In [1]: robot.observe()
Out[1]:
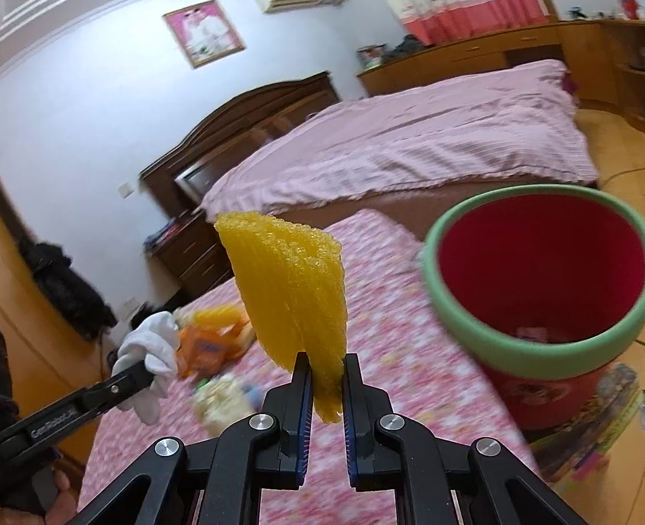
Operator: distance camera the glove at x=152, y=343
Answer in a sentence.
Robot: The camera is 19.8 centimeters from the glove at x=152, y=343.
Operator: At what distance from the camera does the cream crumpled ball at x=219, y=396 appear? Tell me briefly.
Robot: Around 25.4 centimeters.
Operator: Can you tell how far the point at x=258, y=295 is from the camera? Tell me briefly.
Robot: Close to 11.9 centimeters.
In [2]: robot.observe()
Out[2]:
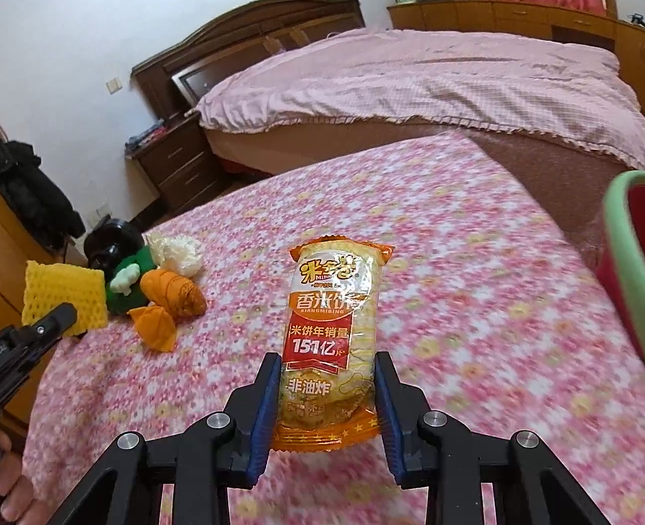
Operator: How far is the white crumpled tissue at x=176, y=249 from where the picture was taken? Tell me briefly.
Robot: About 25.2 centimeters from the camera.
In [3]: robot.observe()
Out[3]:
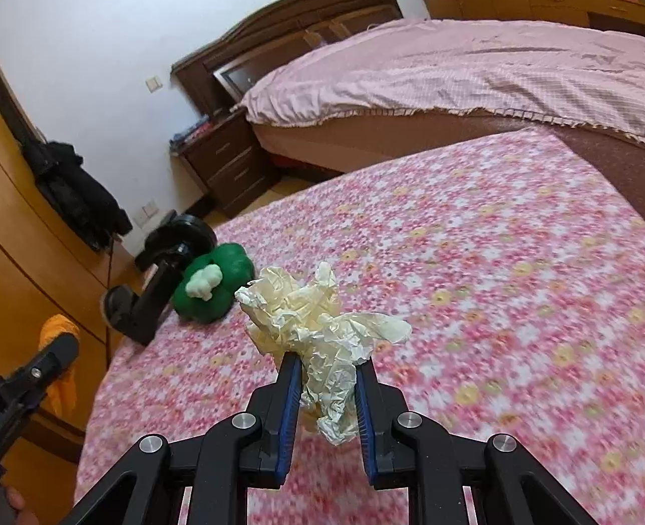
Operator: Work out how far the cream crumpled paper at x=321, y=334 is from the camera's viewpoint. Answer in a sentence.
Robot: That's 10.3 centimeters.
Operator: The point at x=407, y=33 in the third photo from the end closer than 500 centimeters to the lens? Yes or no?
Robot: Yes
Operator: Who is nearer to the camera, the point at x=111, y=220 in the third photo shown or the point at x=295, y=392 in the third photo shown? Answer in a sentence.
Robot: The point at x=295, y=392 in the third photo shown is closest.
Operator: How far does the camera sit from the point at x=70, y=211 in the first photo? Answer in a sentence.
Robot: It's 155.1 centimeters away.
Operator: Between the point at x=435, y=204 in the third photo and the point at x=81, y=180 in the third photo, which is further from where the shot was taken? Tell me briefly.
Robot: The point at x=81, y=180 in the third photo, I'd say.
